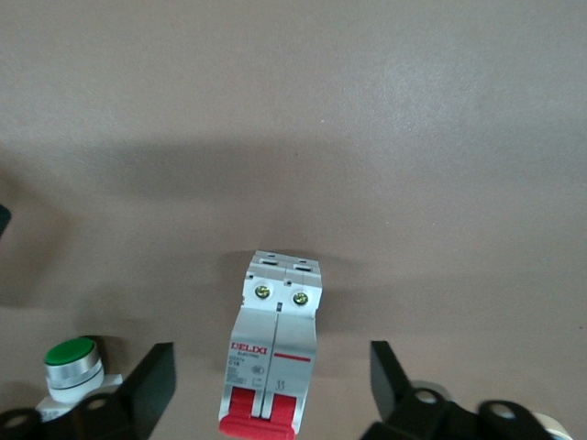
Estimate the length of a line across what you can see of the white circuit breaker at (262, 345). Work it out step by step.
Real span ≈ 3.6 cm
Edge pixels: (230, 340), (315, 355)
Span in the image = √((315 − 230)² + (355 − 340)²) = 86 px
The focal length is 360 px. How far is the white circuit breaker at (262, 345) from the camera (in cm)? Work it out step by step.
Depth = focal length × real span ÷ span in the image = 360 × 3.6 ÷ 86 = 15.1 cm
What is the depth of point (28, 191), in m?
0.20
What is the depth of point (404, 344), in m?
0.22
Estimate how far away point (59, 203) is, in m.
0.20
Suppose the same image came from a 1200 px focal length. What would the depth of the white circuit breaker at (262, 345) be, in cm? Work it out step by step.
Depth = focal length × real span ÷ span in the image = 1200 × 3.6 ÷ 86 = 50.2 cm
